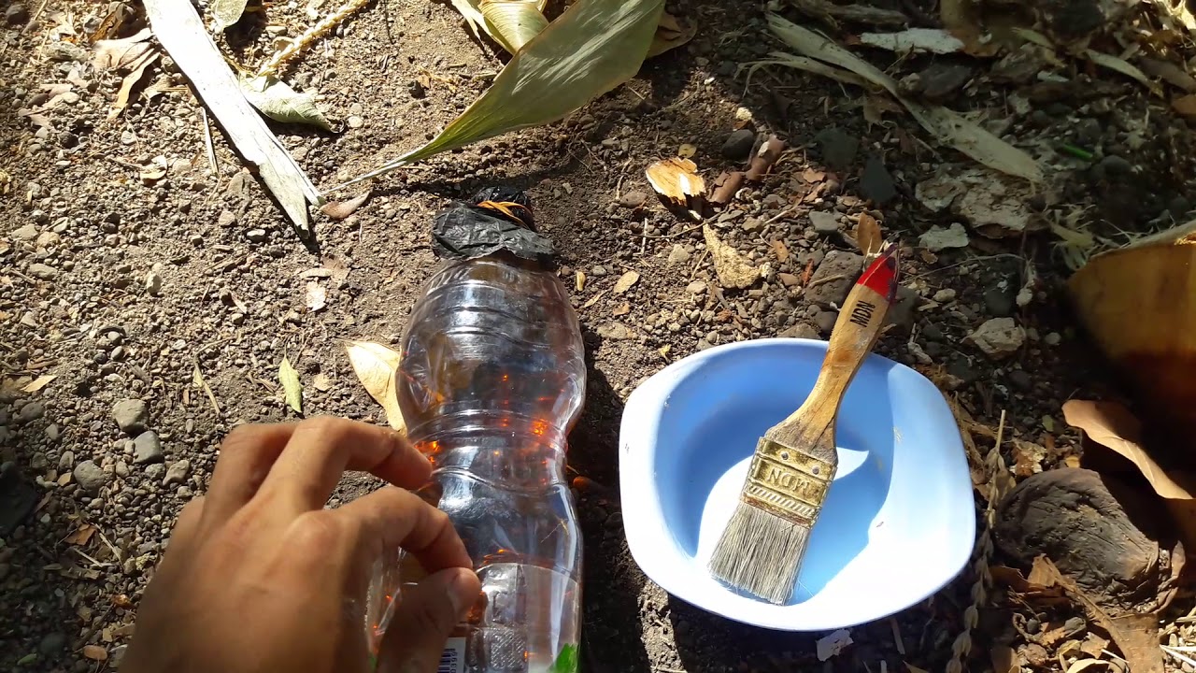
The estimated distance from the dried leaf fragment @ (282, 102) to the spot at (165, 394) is 18.5 cm.
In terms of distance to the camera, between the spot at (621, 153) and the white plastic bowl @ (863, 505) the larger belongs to the spot at (621, 153).
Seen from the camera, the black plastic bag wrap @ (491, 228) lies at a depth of 49.8 cm.
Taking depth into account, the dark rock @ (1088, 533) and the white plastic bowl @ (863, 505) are 10.0 cm apart.
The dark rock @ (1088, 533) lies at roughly 45.6 cm from the camera.
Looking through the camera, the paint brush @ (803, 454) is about 46.7 cm away.
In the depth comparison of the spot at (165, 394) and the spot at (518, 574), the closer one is the spot at (518, 574).
